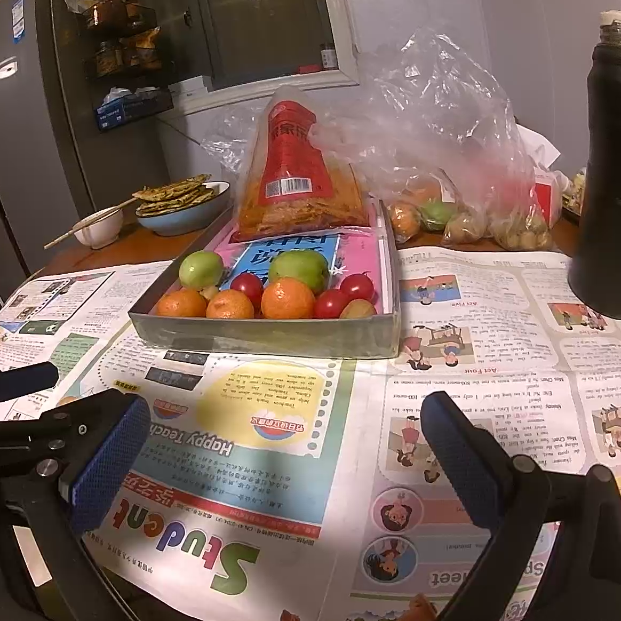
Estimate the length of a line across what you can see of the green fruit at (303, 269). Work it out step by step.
Physical span ~ 5.1 cm
Edge pixels: (271, 260), (328, 276)
Span in the image = sqrt((328 - 271)**2 + (276 - 260)**2) = 59 px
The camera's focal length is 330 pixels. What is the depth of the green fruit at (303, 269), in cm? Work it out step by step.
Depth = focal length * physical span / span in the image = 330 * 5.1 / 59 = 28.5 cm
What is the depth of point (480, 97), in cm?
26.6
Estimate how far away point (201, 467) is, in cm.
17.8
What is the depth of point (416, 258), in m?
0.337
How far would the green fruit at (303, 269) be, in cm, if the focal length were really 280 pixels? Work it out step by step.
Depth = focal length * physical span / span in the image = 280 * 5.1 / 59 = 24.2 cm
